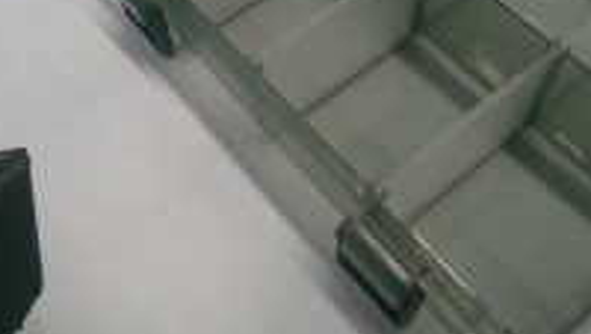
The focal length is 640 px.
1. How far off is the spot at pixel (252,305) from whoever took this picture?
The spot at pixel (252,305) has a depth from the camera of 0.183 m.
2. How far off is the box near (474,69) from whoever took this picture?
The box near (474,69) has a depth from the camera of 0.204 m.
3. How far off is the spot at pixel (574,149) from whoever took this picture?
The spot at pixel (574,149) has a depth from the camera of 0.192 m.
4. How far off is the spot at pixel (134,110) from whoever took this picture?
The spot at pixel (134,110) has a depth from the camera of 0.214 m.
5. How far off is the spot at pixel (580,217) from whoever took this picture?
The spot at pixel (580,217) has a depth from the camera of 0.188 m.
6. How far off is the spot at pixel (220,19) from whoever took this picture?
The spot at pixel (220,19) has a depth from the camera of 0.223 m.
